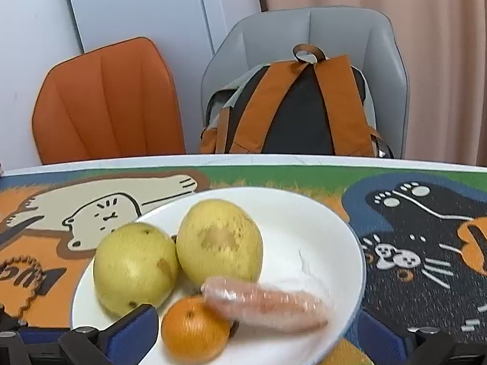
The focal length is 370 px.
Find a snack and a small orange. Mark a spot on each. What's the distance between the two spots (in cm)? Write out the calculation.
Snack: pixel (260, 306), depth: about 19.9 cm
Small orange: pixel (195, 335), depth: about 20.5 cm
Gap in the image plane: about 4.3 cm
Depth gap = 20.5 - 19.9 = 0.6 cm
Straight-line distance = sqrt(gap in the image plane^2 + depth gap^2) = sqrt(4.3^2 + 0.6^2) = 4.3 cm
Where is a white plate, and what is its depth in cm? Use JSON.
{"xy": [312, 249], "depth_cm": 26.8}
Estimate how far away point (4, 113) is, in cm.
84.6
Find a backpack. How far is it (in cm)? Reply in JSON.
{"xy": [304, 106], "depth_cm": 65.1}
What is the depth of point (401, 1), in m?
1.087
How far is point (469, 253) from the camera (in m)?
0.263
